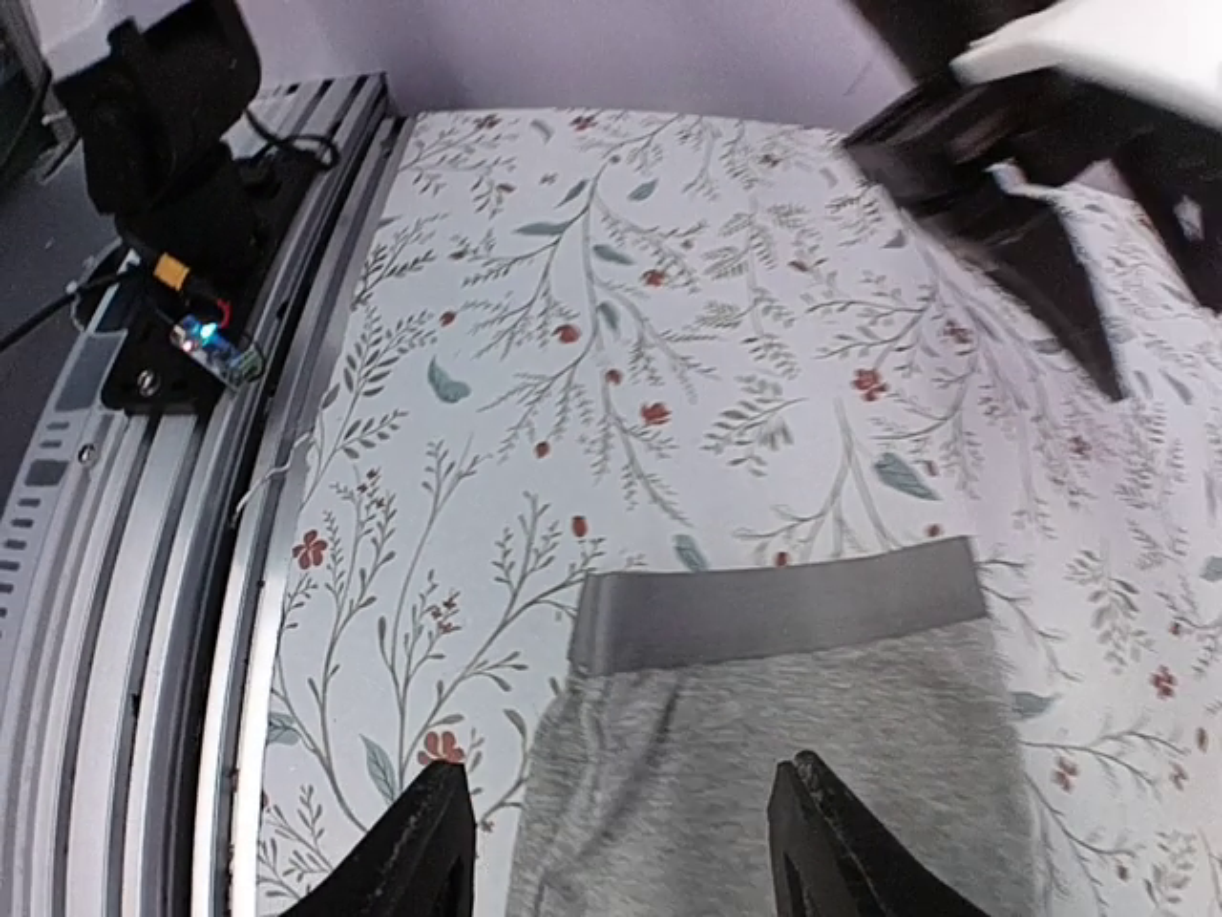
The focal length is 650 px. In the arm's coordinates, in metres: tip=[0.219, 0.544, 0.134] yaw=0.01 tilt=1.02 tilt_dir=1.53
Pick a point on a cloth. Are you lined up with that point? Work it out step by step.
Cloth: pixel (652, 759)
Going straight down, the gripper lands at: (599, 810)
Offset right in the picture ~ 0.018 m
Offset up in the picture ~ 0.017 m
Picture right, in the arm's axes = (cos(yaw), sin(yaw)) = (cos(0.01), sin(0.01)) = (1.000, 0.010)
Picture up, in the arm's axes = (-sin(yaw), cos(yaw)) = (-0.010, 1.000)
Move = offset right * picture right + offset up * picture up = 0.018 * (1.000, 0.010) + 0.017 * (-0.010, 1.000) = (0.018, 0.017) m
New position = tip + move = (0.219, 0.544) + (0.018, 0.017) = (0.237, 0.561) m
Length of the move = sqrt(0.018**2 + 0.017**2) = 0.025 m
Lined up (within 0.02 m)? 0.025 >= 0.02, so no
